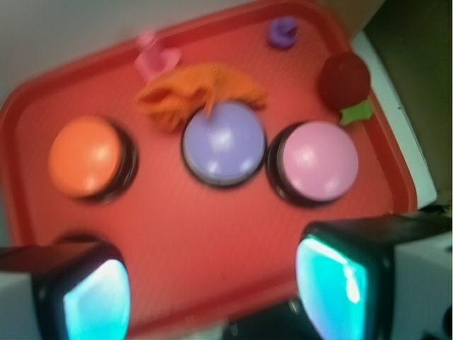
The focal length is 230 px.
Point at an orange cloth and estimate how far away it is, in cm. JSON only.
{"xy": [186, 88], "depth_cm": 18.6}
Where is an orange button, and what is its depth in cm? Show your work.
Location: (85, 150)
Endpoints: (85, 116), (85, 196)
Apparent size = 196 - 116 = 80 px
True size ≈ 7.8 cm
Depth = focal length · true size / apparent size = 230 · 7.8 / 80 = 22.4 cm
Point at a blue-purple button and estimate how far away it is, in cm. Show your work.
Location: (224, 143)
Endpoints: (185, 160), (263, 130)
Apparent size = √((263 - 185)² + (160 - 130)²) = 84 px
True size ≈ 7.8 cm
Depth = focal length · true size / apparent size = 230 · 7.8 / 84 = 21.4 cm
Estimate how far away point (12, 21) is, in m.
0.19
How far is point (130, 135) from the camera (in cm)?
24.8
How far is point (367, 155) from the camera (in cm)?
24.5
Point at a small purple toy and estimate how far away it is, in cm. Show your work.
Location: (284, 27)
Endpoints: (282, 17), (282, 48)
Apparent size = 48 - 17 = 31 px
True size ≈ 3.2 cm
Depth = focal length · true size / apparent size = 230 · 3.2 / 31 = 23.7 cm
